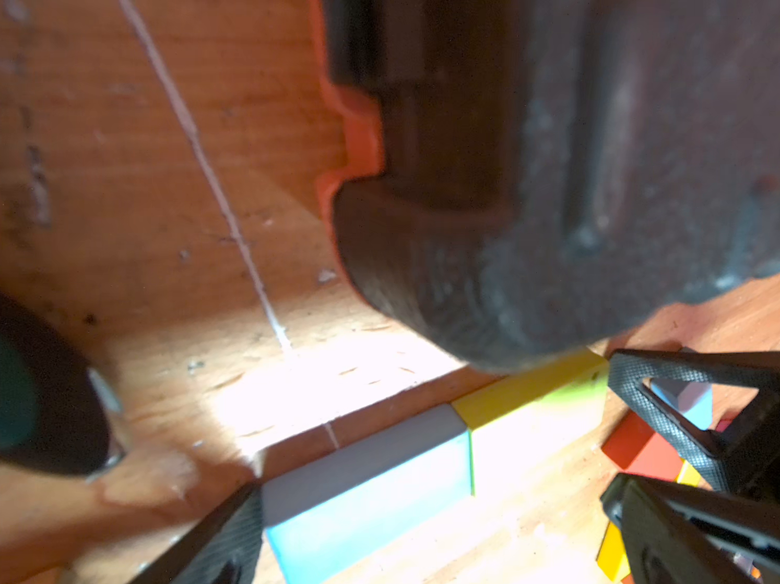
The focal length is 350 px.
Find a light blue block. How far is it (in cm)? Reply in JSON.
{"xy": [340, 506], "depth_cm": 9.1}
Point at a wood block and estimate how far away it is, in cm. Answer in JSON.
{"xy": [538, 409], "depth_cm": 11.7}
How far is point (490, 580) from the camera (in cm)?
17.2
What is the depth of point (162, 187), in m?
0.063
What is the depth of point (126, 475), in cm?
7.6
